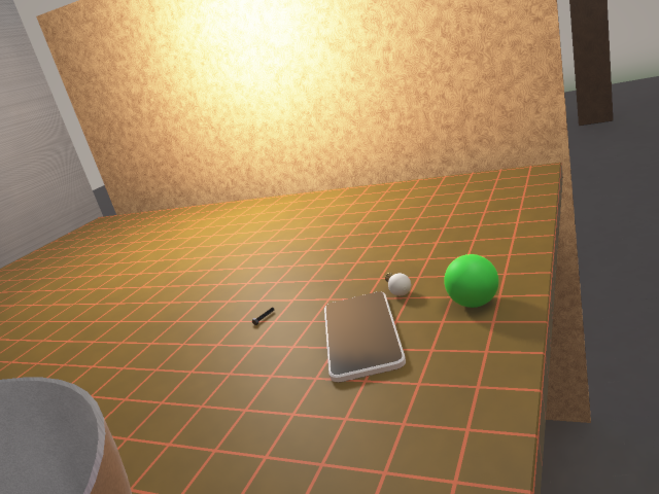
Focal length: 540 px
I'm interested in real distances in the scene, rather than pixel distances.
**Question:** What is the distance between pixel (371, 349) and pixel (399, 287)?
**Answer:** ~0.107 m

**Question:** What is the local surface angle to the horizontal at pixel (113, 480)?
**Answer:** ~89°

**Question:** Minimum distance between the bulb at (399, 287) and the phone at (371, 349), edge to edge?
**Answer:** ~0.007 m

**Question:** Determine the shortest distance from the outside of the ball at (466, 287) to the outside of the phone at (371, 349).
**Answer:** ~0.061 m

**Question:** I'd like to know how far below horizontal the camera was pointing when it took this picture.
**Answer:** ~21°

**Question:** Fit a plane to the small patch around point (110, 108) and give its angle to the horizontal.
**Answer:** ~90°

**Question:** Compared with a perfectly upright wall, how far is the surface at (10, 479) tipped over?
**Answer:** ~12°

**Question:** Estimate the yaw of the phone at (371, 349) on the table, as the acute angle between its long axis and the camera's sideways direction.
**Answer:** ~88°

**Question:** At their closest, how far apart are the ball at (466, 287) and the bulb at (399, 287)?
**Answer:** ~0.050 m

